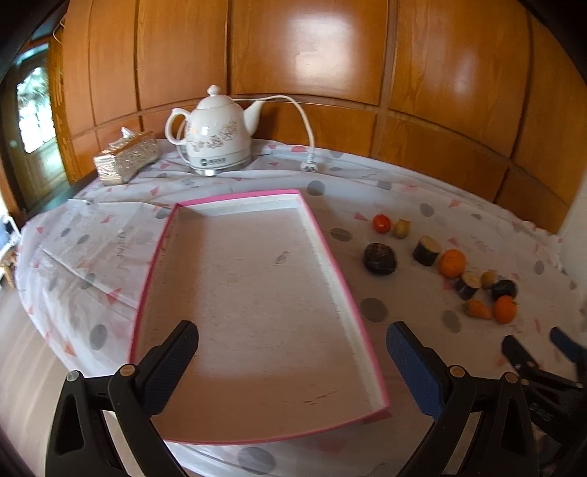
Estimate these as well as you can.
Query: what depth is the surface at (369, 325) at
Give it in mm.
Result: About 199 mm
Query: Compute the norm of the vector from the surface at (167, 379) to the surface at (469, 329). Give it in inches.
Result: About 11.3 in
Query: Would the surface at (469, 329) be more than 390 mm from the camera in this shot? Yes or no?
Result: No
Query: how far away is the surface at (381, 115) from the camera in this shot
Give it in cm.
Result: About 40.9 cm
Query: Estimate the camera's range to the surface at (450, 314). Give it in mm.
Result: About 209 mm
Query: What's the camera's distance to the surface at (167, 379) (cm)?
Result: About 6.9 cm
